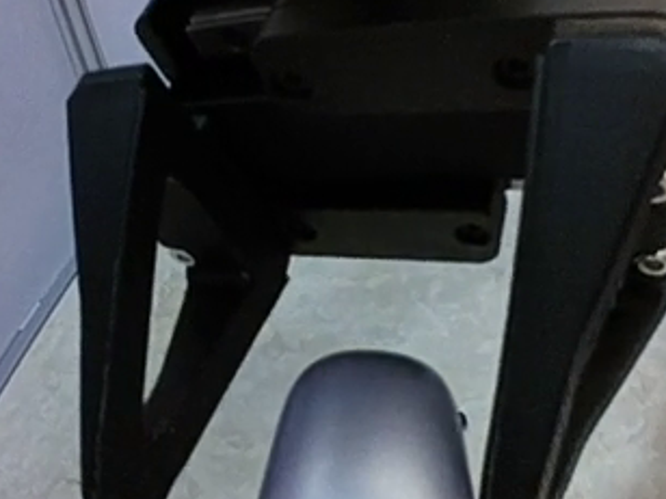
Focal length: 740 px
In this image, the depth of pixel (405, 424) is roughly 8.9 cm.
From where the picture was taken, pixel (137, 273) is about 12.4 cm away.
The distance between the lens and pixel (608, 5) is 9.7 cm.
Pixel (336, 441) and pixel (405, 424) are 0.9 cm apart.
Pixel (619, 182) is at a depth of 8.9 cm.
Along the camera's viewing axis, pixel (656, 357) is 52.5 cm out.
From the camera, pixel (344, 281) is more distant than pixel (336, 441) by 59.2 cm.
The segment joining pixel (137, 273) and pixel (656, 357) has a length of 49.7 cm.
